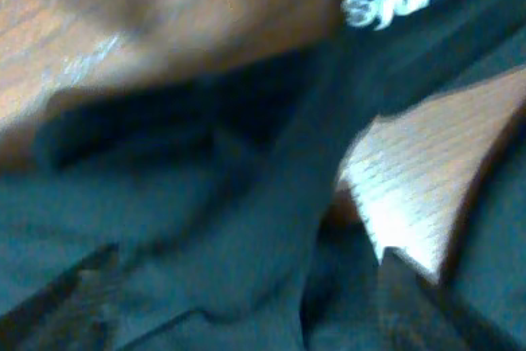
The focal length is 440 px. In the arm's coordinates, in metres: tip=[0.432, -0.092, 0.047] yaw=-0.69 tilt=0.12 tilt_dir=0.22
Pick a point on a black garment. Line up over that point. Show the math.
Black garment: at (183, 178)
Going straight down, the gripper lands at: (239, 183)
Offset right in the image ≈ -0.017 m
Offset up in the image ≈ 0.002 m
Image right, in the arm's axes = (cos(yaw), sin(yaw)) = (cos(-0.69), sin(-0.69)) = (0.771, -0.637)
Image up, in the arm's axes = (-sin(yaw), cos(yaw)) = (0.637, 0.771)
Move = offset right × image right + offset up × image up = -0.017 × (0.771, -0.637) + 0.002 × (0.637, 0.771) = (-0.012, 0.012) m
Target = tip + move = (0.432, -0.092) + (-0.012, 0.012) = (0.420, -0.080) m
Length of the move = √((-0.012)² + 0.012²) = 0.017 m
Lined up before moving (within 0.02 m)? 0.017 < 0.02, so yes
